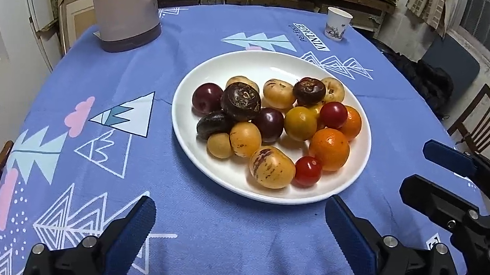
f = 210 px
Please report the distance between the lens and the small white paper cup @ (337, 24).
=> Somewhere near 46.7 centimetres.
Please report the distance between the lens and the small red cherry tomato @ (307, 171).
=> Somewhere near 20.0 centimetres.
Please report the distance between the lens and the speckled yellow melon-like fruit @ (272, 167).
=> Somewhere near 18.5 centimetres.
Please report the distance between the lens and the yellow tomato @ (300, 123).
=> Somewhere near 21.8 centimetres.
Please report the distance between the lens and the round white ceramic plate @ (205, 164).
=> Somewhere near 20.8 centimetres.
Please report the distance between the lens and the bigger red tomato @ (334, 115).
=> Somewhere near 21.6 centimetres.
